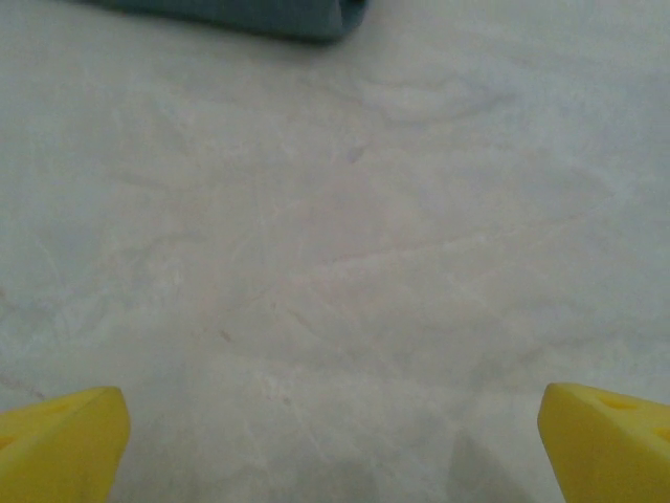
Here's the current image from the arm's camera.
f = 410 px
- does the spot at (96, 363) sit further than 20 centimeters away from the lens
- No
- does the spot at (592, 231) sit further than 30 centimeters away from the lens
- No
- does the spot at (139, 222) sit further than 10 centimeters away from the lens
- Yes
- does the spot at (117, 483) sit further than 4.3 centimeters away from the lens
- Yes
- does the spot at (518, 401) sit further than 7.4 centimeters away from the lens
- Yes
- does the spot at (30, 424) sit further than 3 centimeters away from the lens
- Yes
